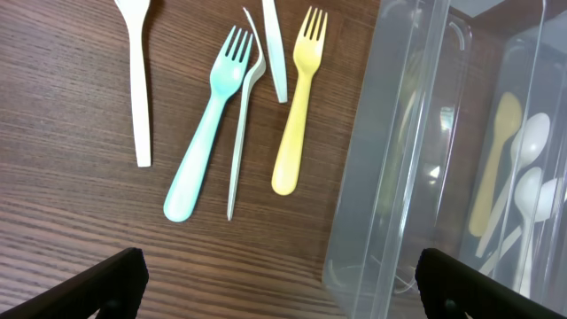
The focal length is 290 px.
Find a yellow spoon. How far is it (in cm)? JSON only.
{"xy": [508, 113], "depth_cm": 30.9}
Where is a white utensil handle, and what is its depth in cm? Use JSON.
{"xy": [138, 88], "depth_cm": 21.5}
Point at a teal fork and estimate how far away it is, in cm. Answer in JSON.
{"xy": [229, 67], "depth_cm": 23.1}
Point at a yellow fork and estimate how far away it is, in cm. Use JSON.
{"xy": [307, 51], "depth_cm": 24.9}
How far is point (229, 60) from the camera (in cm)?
23.2
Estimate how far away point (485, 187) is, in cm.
30.7
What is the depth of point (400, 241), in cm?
17.5
